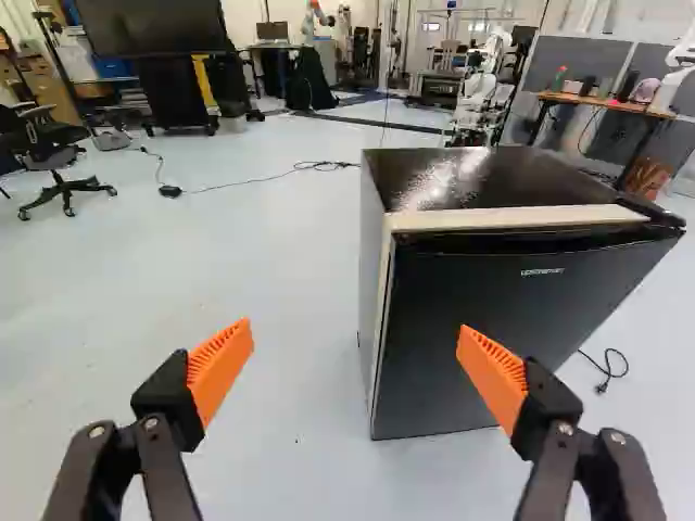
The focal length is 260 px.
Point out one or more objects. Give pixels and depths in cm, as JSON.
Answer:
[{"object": "pale floor", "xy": [272, 467], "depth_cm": 72.7}, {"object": "cream strip", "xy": [522, 218], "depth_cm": 39.6}]

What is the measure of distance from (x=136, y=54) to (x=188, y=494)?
3.950 m

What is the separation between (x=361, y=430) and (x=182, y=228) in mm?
1660

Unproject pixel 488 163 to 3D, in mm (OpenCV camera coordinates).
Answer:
(294, -252, 589)

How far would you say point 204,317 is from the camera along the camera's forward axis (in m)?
1.131

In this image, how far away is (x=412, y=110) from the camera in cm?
508.2

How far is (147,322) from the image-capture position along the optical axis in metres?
1.100

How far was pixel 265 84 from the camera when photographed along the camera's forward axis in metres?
5.367

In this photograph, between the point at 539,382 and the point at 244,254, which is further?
the point at 244,254

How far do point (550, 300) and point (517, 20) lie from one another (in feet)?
23.791

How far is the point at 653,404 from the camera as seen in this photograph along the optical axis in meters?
0.936

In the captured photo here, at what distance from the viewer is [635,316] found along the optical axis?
1.261 meters

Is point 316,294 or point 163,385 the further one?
point 316,294

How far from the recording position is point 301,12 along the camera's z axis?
4532mm

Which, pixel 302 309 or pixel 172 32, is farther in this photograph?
pixel 172 32

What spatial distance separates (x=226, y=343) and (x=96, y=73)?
5213 mm

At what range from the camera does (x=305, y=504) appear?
26.27 inches

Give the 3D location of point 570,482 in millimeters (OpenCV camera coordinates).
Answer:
(71, 71, 85)
